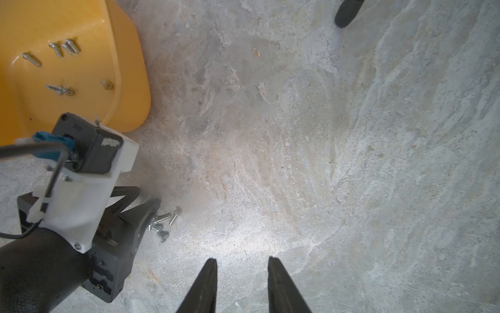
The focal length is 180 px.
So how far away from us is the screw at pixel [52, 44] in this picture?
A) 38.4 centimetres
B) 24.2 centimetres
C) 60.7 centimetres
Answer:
B)
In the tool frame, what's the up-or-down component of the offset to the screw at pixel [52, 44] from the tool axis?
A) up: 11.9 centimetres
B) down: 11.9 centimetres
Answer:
A)
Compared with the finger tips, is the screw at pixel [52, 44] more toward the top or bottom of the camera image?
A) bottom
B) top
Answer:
B)
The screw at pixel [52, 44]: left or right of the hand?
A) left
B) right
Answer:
A)
